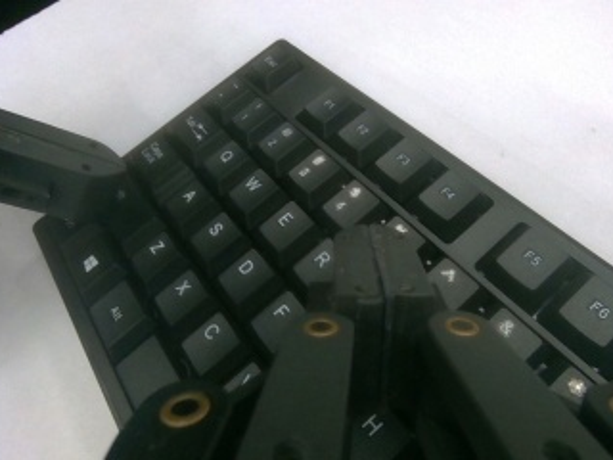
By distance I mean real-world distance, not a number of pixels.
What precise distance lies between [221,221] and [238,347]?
4.2cm

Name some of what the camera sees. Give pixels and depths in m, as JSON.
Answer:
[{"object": "keyboard", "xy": [242, 192], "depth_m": 0.140}]

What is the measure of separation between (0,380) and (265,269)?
0.108 m

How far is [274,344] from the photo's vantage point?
11.0cm

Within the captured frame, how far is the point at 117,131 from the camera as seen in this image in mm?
206

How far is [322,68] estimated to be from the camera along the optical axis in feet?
0.536

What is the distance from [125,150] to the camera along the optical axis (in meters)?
0.197

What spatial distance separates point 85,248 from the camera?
0.489 ft

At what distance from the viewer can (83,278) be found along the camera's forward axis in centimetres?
14.3

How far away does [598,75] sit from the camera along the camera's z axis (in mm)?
153

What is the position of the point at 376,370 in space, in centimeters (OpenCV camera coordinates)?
(1.3, 2.6, 7.6)

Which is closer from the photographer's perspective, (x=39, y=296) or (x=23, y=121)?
(x=23, y=121)

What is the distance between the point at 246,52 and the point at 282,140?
0.092 meters

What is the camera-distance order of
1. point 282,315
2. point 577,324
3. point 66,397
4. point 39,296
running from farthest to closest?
point 39,296
point 66,397
point 282,315
point 577,324

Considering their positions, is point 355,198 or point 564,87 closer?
point 355,198

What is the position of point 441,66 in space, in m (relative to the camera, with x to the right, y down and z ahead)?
(0.058, -0.071, 0.176)

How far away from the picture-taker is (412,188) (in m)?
0.126

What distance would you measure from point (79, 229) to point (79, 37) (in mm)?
165
